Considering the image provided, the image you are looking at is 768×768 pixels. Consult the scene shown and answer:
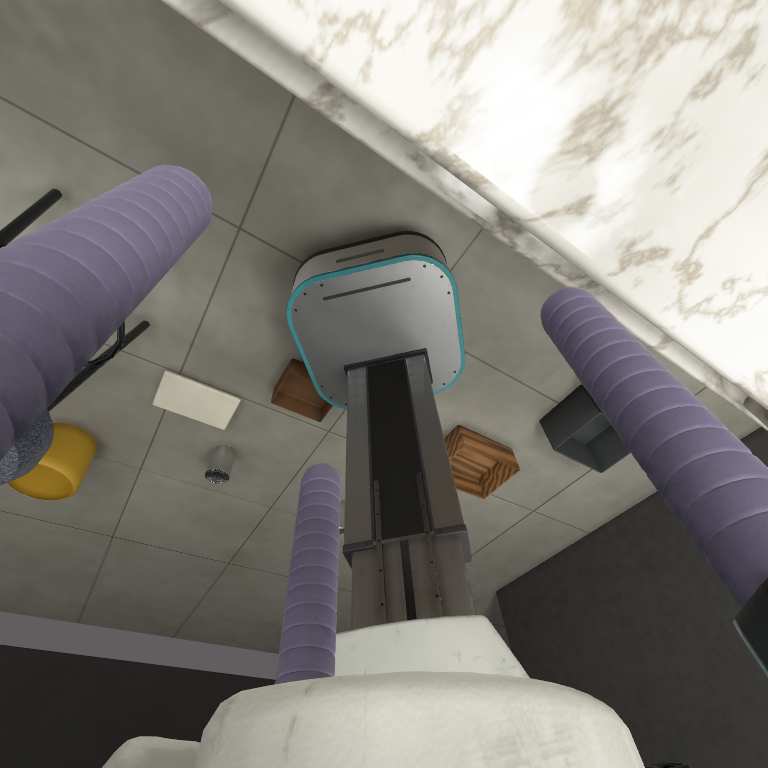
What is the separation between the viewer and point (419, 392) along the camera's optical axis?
3.658ft

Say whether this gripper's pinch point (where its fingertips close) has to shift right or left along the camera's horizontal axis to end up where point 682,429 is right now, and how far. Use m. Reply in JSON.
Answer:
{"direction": "right", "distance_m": 0.064}

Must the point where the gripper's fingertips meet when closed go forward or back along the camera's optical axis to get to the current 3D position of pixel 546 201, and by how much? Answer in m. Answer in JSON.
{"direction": "forward", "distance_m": 0.224}

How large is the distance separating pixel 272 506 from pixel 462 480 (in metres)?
0.999

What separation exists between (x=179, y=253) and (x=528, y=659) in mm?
3097

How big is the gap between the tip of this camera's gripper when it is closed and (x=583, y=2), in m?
0.324

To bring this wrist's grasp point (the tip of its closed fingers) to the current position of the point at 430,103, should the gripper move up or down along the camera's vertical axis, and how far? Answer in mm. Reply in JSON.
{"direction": "up", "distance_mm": 203}

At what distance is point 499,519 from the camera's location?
2.335 meters

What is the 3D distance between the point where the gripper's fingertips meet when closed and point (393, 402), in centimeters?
96.9

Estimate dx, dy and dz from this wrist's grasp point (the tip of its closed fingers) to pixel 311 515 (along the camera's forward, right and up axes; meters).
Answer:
(0.010, -0.020, -0.062)

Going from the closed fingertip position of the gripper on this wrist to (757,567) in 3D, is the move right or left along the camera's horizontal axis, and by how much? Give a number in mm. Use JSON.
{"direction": "right", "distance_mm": 62}

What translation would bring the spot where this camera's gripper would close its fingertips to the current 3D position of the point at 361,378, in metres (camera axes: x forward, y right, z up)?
(1.082, -0.060, 0.003)

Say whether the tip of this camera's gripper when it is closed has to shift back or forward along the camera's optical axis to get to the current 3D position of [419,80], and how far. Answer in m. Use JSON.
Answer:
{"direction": "forward", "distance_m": 0.165}

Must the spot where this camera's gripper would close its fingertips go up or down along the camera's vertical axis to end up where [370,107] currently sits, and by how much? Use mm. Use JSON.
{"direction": "up", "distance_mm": 203}

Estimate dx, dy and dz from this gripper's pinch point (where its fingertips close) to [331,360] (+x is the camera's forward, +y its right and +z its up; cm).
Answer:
(112.2, -15.6, 5.9)

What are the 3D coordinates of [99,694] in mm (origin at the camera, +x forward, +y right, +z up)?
(3108, -2178, -2377)

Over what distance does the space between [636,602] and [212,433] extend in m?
2.283

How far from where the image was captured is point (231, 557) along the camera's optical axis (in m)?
2.433

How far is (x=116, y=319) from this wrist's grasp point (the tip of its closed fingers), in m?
0.085

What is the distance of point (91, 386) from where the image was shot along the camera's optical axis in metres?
1.592
